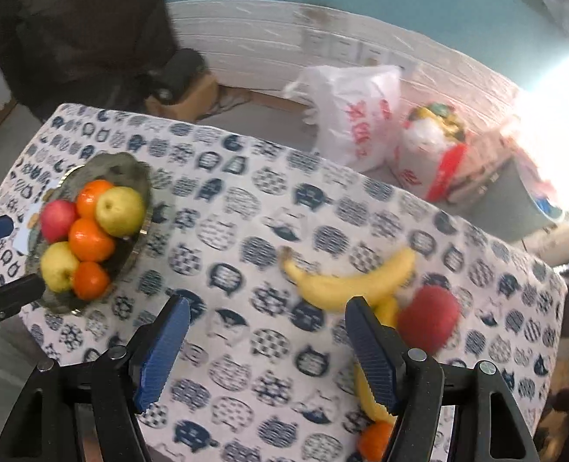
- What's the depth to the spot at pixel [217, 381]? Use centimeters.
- 24 centimetres
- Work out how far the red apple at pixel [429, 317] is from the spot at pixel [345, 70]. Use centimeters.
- 65 centimetres
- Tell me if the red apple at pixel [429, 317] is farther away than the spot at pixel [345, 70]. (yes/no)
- no
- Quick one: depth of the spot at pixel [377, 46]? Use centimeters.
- 57 centimetres
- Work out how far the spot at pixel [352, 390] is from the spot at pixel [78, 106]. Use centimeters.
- 75 centimetres
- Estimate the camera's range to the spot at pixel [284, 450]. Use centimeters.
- 21 centimetres
